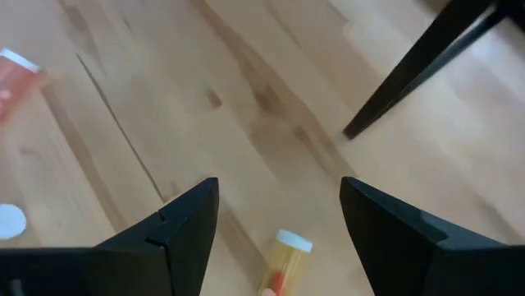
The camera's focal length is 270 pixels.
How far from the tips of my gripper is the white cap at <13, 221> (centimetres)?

Roughly 22.7 cm

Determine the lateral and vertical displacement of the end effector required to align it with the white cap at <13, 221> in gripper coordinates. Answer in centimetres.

Left by 20.2 cm, down by 7.1 cm

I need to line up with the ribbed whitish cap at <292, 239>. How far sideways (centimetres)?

Right by 1.4 cm

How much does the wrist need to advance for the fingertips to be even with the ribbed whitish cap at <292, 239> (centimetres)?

Roughly 7.0 cm

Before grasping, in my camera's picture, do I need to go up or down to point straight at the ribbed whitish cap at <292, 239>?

Down

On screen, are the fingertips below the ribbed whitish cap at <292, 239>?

No

